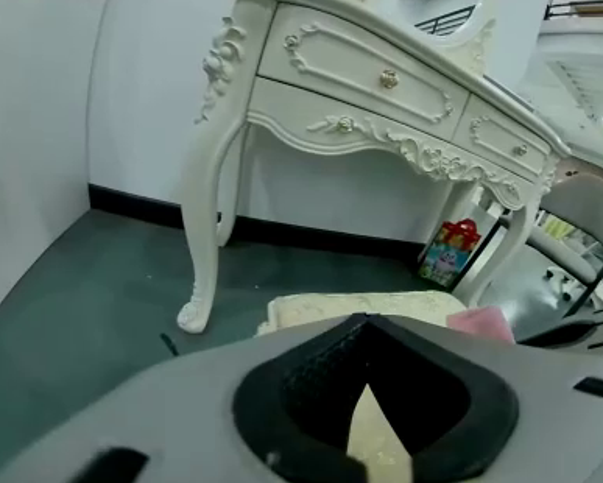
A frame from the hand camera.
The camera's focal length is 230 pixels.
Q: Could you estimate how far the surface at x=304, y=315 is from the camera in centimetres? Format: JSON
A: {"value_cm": 21.8}
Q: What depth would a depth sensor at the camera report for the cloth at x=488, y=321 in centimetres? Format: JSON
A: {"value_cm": 15.3}
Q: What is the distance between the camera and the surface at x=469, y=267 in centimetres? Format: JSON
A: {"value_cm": 88.9}
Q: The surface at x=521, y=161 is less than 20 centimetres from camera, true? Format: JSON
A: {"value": false}
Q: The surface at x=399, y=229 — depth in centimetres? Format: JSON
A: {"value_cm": 103.6}
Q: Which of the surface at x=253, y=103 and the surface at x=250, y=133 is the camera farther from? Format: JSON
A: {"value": "surface at x=250, y=133"}
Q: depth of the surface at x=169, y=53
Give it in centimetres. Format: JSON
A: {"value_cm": 59.3}
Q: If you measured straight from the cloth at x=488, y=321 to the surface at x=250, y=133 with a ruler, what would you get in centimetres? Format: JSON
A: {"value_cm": 81.3}
